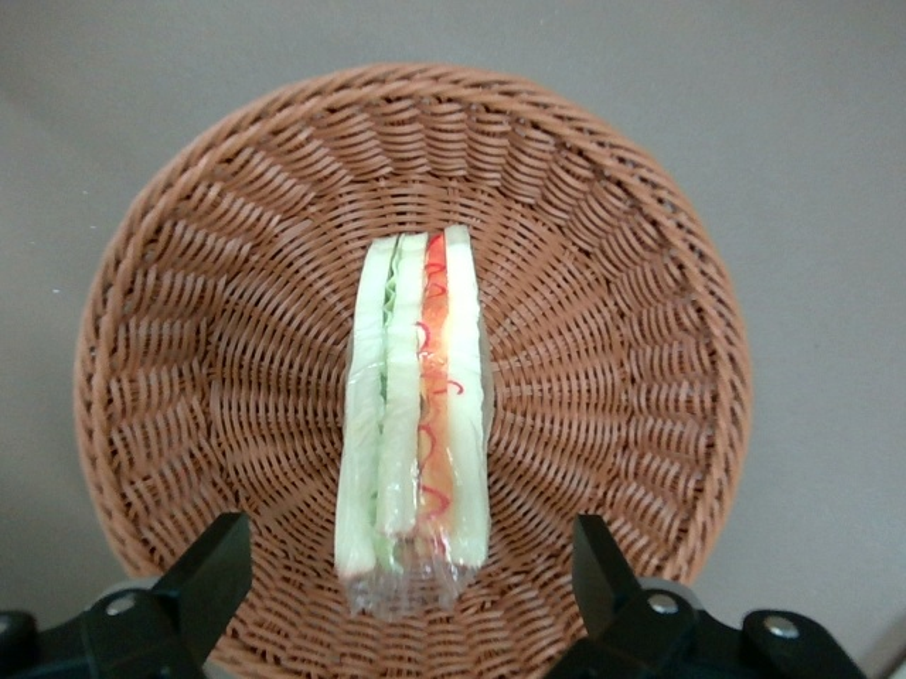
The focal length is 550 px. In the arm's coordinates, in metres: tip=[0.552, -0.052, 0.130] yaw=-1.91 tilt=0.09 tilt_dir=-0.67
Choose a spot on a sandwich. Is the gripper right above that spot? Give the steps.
Sandwich: at (414, 419)
Where the gripper would land: (416, 515)
Error right in the picture ≈ -0.002 m
Error up in the picture ≈ 0.026 m
Picture right, in the arm's axes = (cos(yaw), sin(yaw)) = (cos(-1.91), sin(-1.91)) = (-0.333, -0.943)
Picture up, in the arm's axes = (-sin(yaw), cos(yaw)) = (0.943, -0.333)
Move = error right · picture right + error up · picture up = -0.002 · (-0.333, -0.943) + 0.026 · (0.943, -0.333) = (0.025, -0.007) m
Target = tip + move = (0.552, -0.052) + (0.025, -0.007) = (0.577, -0.059) m
Length of the move = √(0.025² + (-0.007)²) = 0.026 m
Lined up (within 0.02 m)? 0.026 ≥ 0.02, so no
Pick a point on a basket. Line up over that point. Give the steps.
Basket: at (186, 355)
Where the gripper would land: (416, 515)
Error right in the picture ≈ -0.118 m
Error up in the picture ≈ 0.039 m
Picture right, in the arm's axes = (cos(yaw), sin(yaw)) = (cos(-1.91), sin(-1.91)) = (-0.333, -0.943)
Picture up, in the arm's axes = (-sin(yaw), cos(yaw)) = (0.943, -0.333)
Move = error right · picture right + error up · picture up = -0.118 · (-0.333, -0.943) + 0.039 · (0.943, -0.333) = (0.076, 0.098) m
Target = tip + move = (0.552, -0.052) + (0.076, 0.098) = (0.628, 0.046) m
Length of the move = √(0.076² + 0.098²) = 0.124 m
Lined up before moving (within 0.02 m)? 0.124 ≥ 0.02, so no
